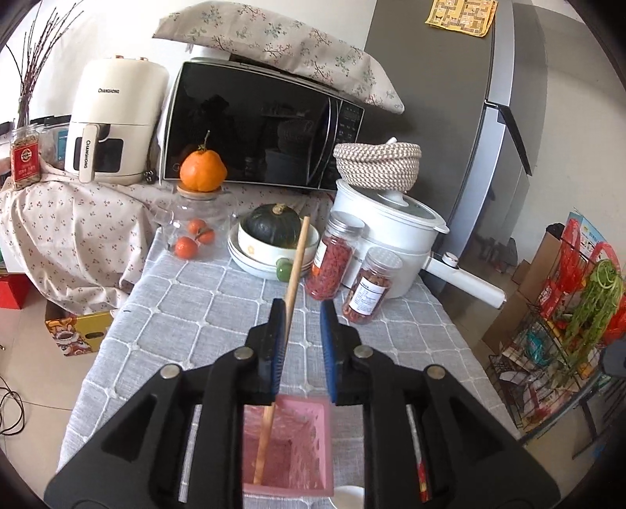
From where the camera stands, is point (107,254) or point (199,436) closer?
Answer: point (199,436)
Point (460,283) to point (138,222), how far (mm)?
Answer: 654 mm
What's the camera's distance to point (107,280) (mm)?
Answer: 424 mm
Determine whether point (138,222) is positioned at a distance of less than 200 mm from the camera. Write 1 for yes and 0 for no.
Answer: 0
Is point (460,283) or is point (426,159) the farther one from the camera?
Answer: point (426,159)
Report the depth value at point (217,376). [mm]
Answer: 65 mm
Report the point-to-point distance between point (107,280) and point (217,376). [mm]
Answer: 562 mm
